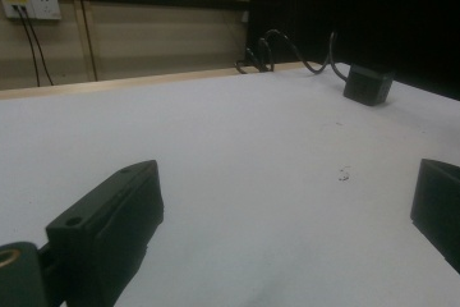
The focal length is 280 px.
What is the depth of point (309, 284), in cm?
16.9
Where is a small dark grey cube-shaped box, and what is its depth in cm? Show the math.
Position in the image: (369, 81)
Edge pixels: (347, 78), (389, 90)
Apparent size = sqrt((389 - 347)^2 + (90 - 78)^2) = 44 px
Real size ≈ 7.1 cm
Distance from the camera = focal length * real size / apparent size = 280 * 7.1 / 44 = 45.2 cm
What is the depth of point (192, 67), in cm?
166.9
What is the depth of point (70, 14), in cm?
117.2
